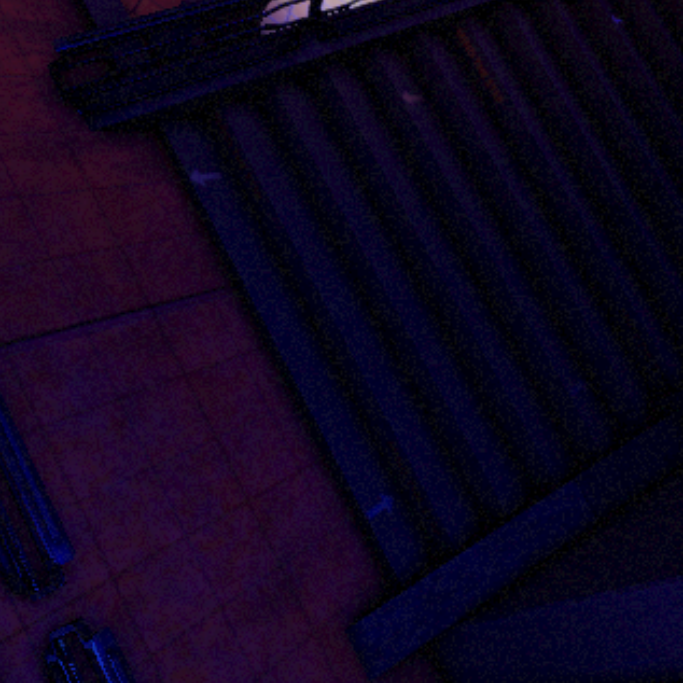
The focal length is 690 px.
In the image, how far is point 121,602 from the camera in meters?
6.08

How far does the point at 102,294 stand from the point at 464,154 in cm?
478

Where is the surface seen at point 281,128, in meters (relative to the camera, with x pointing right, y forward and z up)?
(-0.70, 8.56, 2.66)

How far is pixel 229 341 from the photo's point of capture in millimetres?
7687

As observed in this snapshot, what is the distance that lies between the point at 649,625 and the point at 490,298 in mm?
4212

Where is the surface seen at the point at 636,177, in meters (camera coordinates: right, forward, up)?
(4.16, 9.10, 2.31)

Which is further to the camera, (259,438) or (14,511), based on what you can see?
(259,438)

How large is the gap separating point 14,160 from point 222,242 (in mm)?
2142

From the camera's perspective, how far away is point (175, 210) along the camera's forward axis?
26.2 feet

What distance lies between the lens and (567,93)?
9116mm

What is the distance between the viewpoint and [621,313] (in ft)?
28.2

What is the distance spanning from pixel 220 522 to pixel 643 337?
18.2ft

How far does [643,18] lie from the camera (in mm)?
9518

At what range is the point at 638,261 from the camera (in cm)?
882

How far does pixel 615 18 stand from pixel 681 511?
23.3 ft

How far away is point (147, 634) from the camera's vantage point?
6.09 metres

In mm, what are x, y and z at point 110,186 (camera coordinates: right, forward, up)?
(-2393, 7638, 1677)

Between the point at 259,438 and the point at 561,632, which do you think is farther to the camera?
the point at 259,438

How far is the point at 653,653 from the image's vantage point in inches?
221

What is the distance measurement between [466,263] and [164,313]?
3.67m

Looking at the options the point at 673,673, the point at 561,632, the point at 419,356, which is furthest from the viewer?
the point at 419,356

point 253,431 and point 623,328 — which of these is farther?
point 623,328

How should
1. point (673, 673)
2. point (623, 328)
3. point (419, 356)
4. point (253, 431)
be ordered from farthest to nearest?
point (623, 328) → point (419, 356) → point (253, 431) → point (673, 673)
